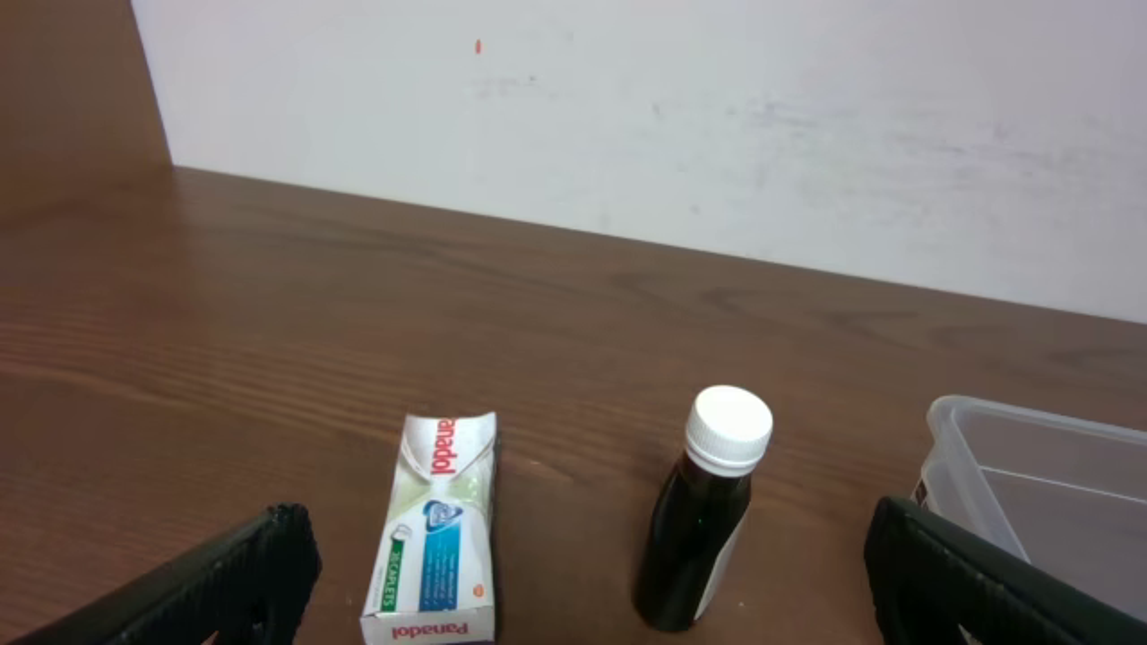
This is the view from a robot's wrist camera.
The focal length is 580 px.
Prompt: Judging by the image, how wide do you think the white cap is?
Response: 2.8 centimetres.

